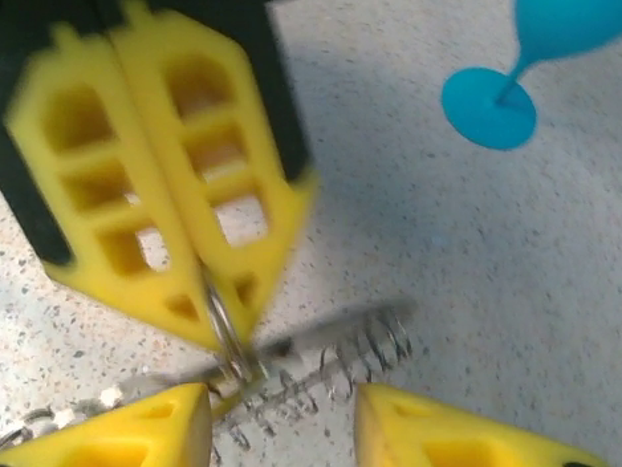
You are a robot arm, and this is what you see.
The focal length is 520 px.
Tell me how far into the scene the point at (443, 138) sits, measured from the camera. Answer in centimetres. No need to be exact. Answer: The camera is 37 centimetres from the point at (443, 138).
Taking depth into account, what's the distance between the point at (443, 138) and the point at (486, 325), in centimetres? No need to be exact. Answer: It comes to 13 centimetres.
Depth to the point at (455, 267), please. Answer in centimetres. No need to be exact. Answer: Its depth is about 33 centimetres.
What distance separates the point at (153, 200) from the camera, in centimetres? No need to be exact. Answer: That's 9 centimetres.
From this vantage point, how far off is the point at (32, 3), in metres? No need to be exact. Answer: The depth is 0.08 metres.
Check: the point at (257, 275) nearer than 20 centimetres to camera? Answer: yes
